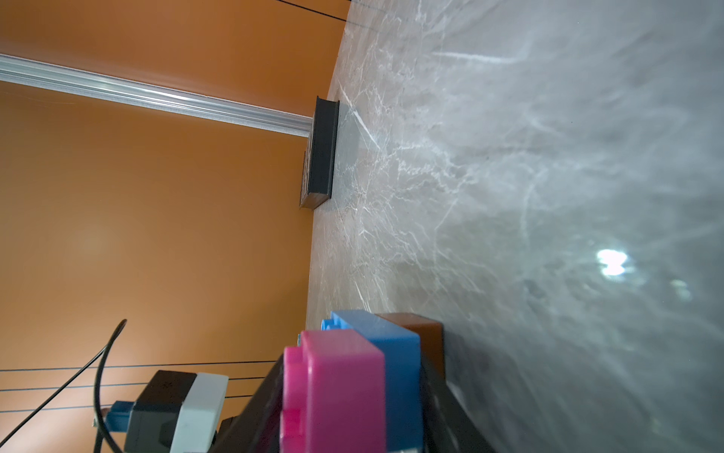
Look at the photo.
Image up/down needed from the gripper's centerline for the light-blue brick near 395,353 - up
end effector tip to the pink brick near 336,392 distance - 3.5 cm
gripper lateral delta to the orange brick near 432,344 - right 3.2 cm
